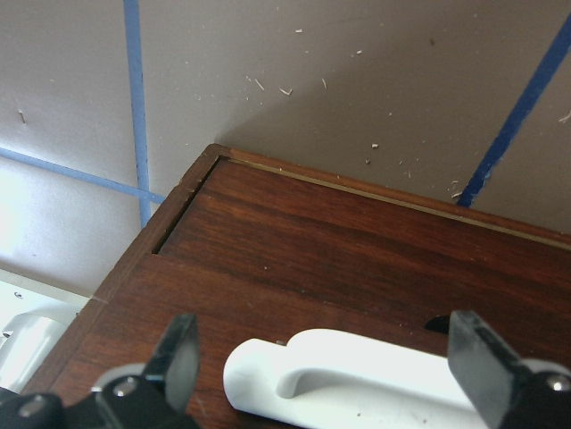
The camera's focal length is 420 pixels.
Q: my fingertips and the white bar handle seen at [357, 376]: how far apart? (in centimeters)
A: ~2.7 cm
